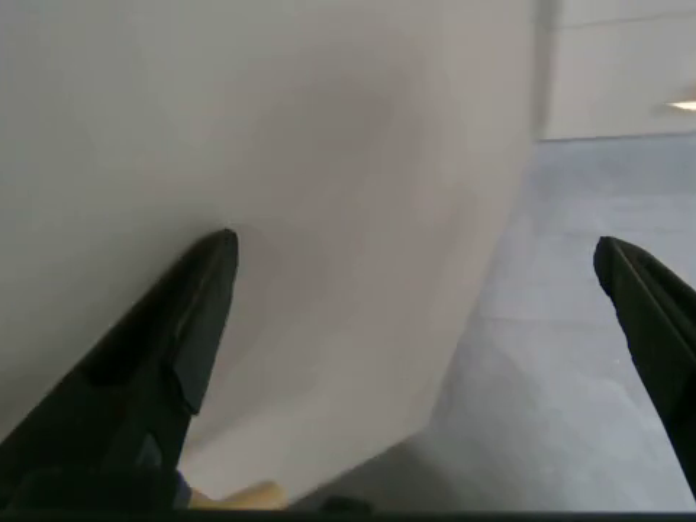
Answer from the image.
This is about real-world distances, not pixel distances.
the spot at <489, 425> to the spot at <516, 463> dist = 0.06m
the spot at <561, 485> camera depth = 0.58m
Distance (the spot at <612, 487>, the spot at <644, 500>) = 0.04m
depth at the spot at <612, 487> = 0.56m
